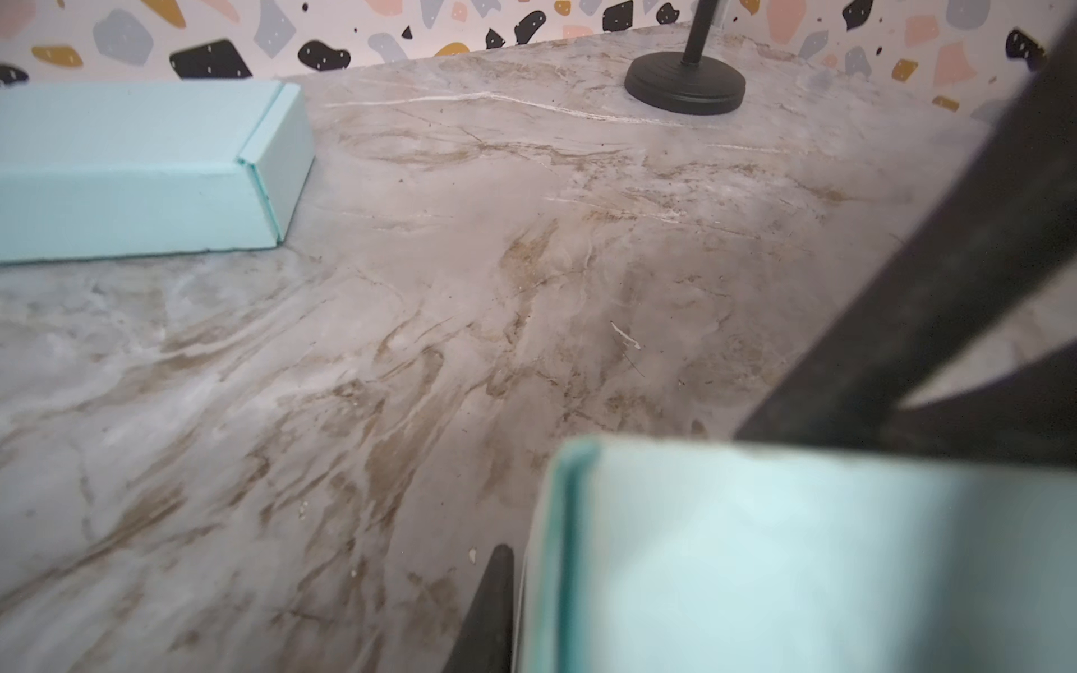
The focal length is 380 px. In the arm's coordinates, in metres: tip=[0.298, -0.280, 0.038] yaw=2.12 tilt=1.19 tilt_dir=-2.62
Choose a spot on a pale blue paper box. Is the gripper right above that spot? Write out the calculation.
Pale blue paper box: pixel (140, 166)
Going straight down, the gripper lands at: (522, 599)
Error right in the image ≈ -0.173 m
Error up in the image ≈ 0.149 m
Image right, in the arm's axes = (cos(yaw), sin(yaw)) = (cos(2.12), sin(2.12)) = (-0.522, 0.853)
Image up, in the arm's axes = (-sin(yaw), cos(yaw)) = (-0.853, -0.522)
Move = error right × image right + error up × image up = -0.173 × (-0.522, 0.853) + 0.149 × (-0.853, -0.522) = (-0.037, -0.225) m
Target = tip + move = (0.298, -0.280) + (-0.037, -0.225) = (0.261, -0.505) m
Length of the move = √((-0.037)² + (-0.225)²) = 0.228 m
Lined up (within 0.02 m)? 0.228 ≥ 0.02, so no
